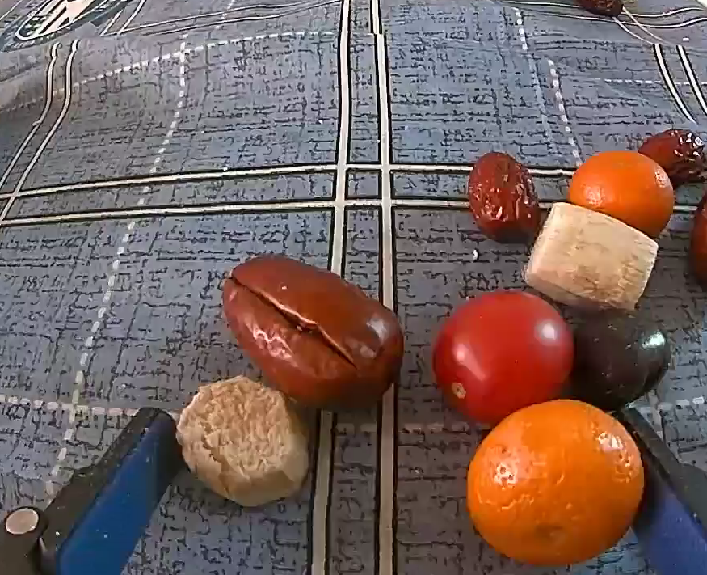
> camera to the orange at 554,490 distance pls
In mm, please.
72
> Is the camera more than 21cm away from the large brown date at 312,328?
No
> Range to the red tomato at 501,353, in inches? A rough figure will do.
4
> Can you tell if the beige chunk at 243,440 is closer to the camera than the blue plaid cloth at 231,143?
Yes
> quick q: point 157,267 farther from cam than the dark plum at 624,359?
Yes
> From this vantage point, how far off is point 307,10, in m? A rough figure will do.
0.23
